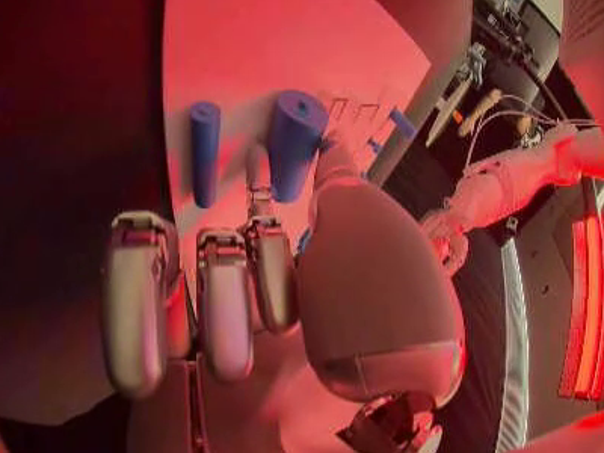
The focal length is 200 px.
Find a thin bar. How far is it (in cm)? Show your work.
Pixel: (204, 147)
Endpoints: (205, 101), (205, 207)
Apparent size = 207 - 101 = 106 px
Real size ≈ 4.8 cm
Depth = focal length × real size / apparent size = 200 × 4.8 / 106 = 9.1 cm
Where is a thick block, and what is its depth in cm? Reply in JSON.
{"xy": [295, 142], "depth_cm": 11.9}
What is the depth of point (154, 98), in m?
0.072
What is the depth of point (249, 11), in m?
0.074
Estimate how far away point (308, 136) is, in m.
0.115
